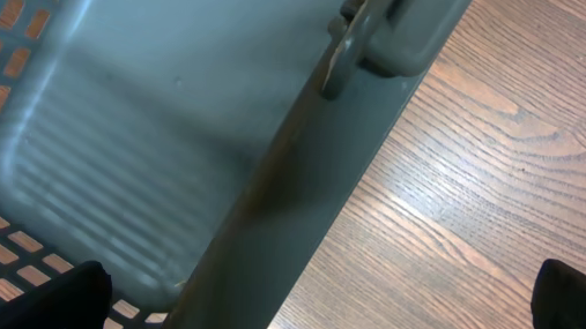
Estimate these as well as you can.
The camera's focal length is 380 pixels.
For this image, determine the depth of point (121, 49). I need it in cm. 32.8 centimeters.
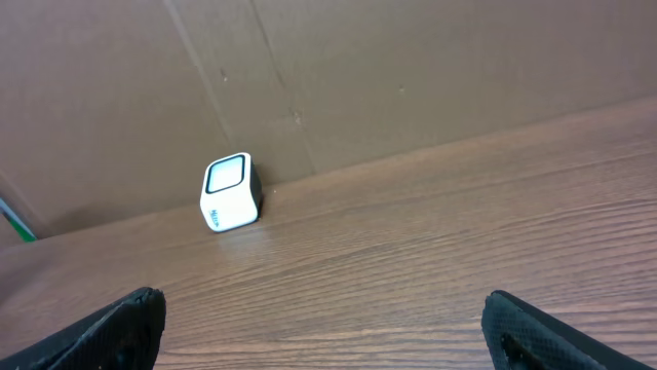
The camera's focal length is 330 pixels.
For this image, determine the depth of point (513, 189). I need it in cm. 41.6 centimeters.
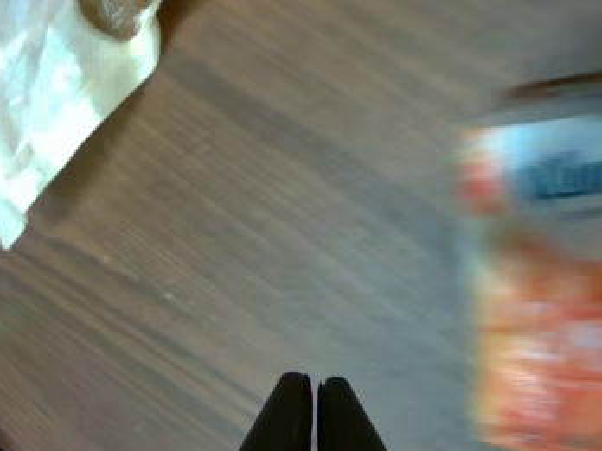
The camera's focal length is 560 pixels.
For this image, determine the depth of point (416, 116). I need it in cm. 13.3 centimeters.
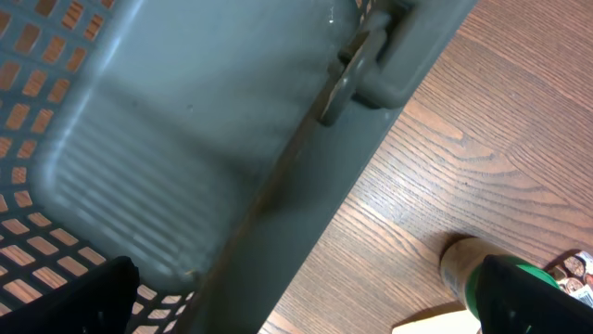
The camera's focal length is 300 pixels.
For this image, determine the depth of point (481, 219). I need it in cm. 32.2 centimeters.
